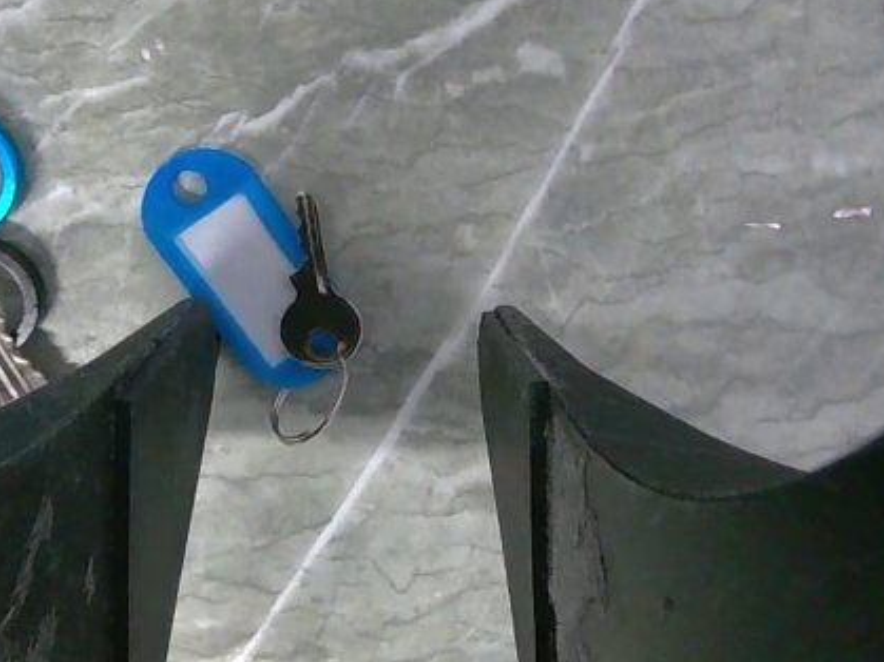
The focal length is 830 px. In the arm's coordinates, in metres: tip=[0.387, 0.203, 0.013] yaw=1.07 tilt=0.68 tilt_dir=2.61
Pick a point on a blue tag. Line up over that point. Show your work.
Blue tag: at (216, 224)
Going straight down, the gripper lands at: (361, 312)
Gap right in the picture ≈ -0.026 m
Gap up in the picture ≈ 0.016 m
Picture right, in the arm's axes = (cos(yaw), sin(yaw)) = (cos(1.07), sin(1.07)) = (0.480, 0.877)
Picture up, in the arm's axes = (-sin(yaw), cos(yaw)) = (-0.877, 0.480)
Move = gap right × picture right + gap up × picture up = -0.026 × (0.480, 0.877) + 0.016 × (-0.877, 0.480) = (-0.027, -0.015) m
Target = tip + move = (0.387, 0.203) + (-0.027, -0.015) = (0.360, 0.188) m
Length of the move = √((-0.027)² + (-0.015)²) = 0.031 m
Already lined up (within 0.02 m)? 0.031 ≥ 0.02, so no
